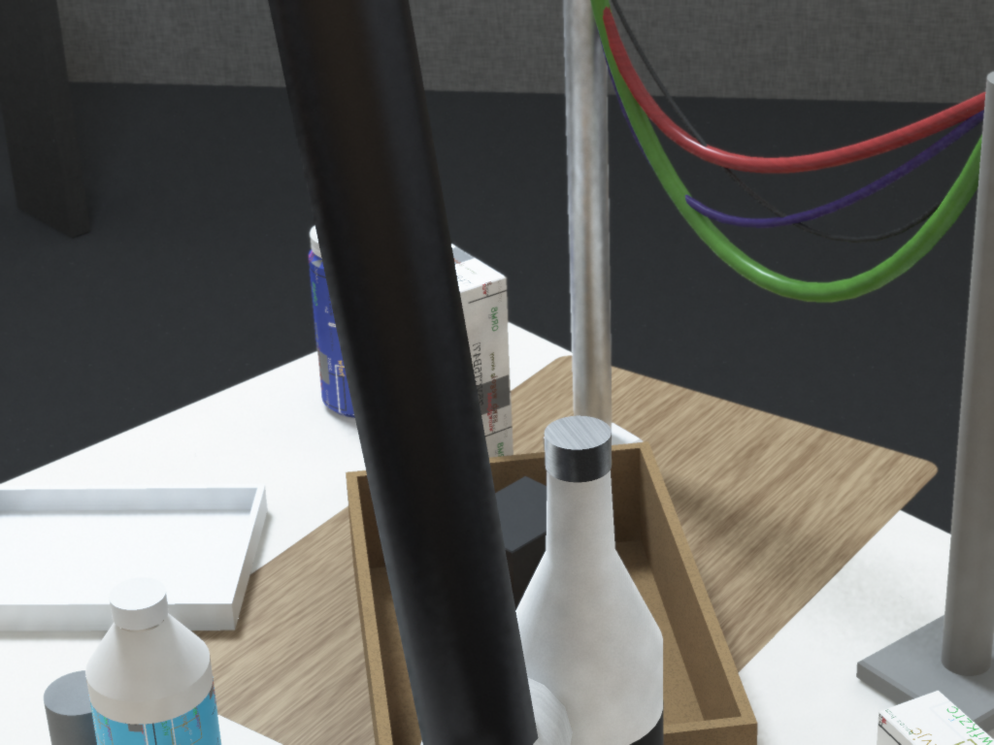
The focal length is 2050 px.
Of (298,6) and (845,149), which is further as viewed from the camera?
(845,149)

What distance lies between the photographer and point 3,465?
119.54 inches

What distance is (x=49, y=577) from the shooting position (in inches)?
53.82

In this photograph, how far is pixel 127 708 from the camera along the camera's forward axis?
108.2 centimetres

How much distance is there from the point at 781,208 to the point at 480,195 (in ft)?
1.840

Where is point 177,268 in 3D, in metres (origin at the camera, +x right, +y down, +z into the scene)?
(-0.563, -0.184, 3.613)

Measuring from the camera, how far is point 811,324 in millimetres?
3330

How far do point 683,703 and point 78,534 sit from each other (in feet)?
1.480

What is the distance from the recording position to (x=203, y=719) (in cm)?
110.6

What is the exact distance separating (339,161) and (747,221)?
1.774 feet

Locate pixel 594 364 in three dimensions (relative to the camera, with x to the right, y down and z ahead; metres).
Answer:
(0.068, -0.006, 1.434)

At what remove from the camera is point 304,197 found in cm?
386.6

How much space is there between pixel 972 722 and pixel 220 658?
18.11 inches

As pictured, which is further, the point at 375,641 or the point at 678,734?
the point at 375,641

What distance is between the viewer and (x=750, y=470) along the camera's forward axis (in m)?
1.457

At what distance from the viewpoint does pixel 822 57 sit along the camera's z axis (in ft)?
13.645

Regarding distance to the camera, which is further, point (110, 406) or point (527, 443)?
point (110, 406)
